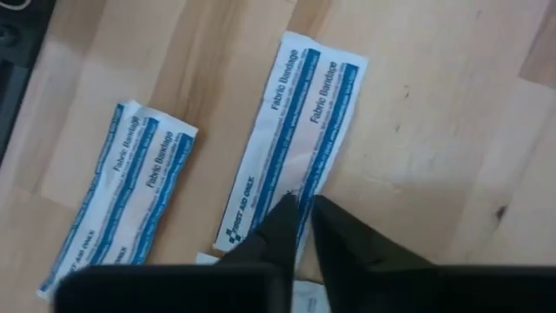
Q: Could you work out the distance between the bandage packet located at (291, 143) and the spot at pixel (497, 164)?
1: 128 mm
2: 38 mm
3: 70 mm
4: 233 mm
A: 3
Q: Please tell me the depth of the bandage packet located at (291, 143) as seen from the camera.
1: 34 mm
2: 58 mm
3: 99 mm
A: 3
Q: What's the distance from my viewpoint to the spot at pixel (269, 182)?
1: 53 mm
2: 100 mm
3: 28 mm
4: 14 mm
A: 2
Q: I'd like the distance from the camera to the spot at pixel (324, 190).
1: 160 mm
2: 99 mm
A: 2
